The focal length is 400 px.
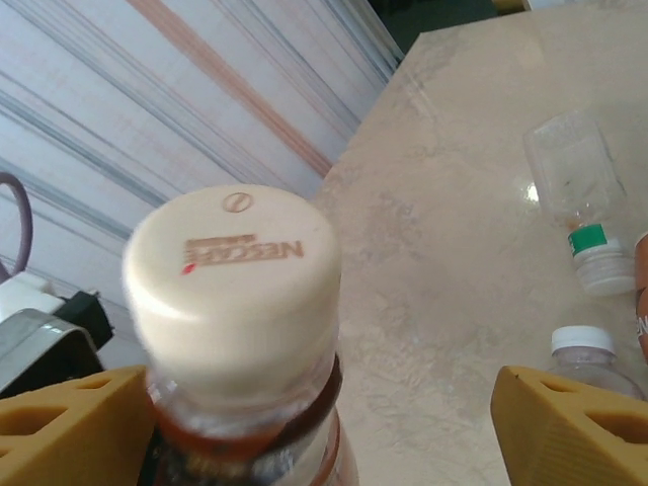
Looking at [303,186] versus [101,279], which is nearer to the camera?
[101,279]

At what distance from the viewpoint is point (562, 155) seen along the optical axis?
349 mm

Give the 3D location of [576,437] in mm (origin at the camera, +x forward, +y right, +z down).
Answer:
(64, 41, 32)

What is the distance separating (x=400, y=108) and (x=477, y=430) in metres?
0.500

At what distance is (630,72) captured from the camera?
0.417m

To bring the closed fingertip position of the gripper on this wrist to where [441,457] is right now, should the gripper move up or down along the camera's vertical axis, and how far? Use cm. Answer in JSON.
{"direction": "down", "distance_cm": 15.8}

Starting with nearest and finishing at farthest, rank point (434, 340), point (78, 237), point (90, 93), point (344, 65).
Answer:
point (434, 340), point (90, 93), point (78, 237), point (344, 65)

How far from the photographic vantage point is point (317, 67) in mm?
717

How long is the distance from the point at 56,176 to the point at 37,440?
0.601 m

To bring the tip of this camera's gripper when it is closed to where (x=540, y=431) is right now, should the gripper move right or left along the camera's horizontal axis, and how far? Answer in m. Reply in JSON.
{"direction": "right", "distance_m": 0.040}

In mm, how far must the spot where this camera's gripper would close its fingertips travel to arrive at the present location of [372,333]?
388

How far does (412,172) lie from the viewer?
1.848 feet

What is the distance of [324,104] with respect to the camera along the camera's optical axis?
29.36 inches

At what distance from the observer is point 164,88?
1.946 ft

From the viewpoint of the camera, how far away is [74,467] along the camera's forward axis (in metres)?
0.066

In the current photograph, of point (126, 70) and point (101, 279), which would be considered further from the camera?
point (101, 279)

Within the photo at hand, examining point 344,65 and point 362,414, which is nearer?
point 362,414

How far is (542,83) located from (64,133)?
0.628 meters

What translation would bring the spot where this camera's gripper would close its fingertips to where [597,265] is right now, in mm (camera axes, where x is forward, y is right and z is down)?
(215, 215, -14)

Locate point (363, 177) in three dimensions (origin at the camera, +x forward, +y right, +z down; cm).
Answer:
(63.5, 6.7, -10.0)

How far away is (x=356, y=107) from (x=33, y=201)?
56.4cm

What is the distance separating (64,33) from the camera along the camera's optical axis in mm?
511

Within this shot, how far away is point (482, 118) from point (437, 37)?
25.8cm

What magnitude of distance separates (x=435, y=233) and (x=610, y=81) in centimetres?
24.4

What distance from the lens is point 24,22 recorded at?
1.602ft

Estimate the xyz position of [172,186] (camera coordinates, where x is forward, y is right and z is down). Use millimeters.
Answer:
(640, -240, -86)

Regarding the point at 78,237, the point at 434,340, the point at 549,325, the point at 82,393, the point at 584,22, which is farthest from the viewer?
the point at 78,237
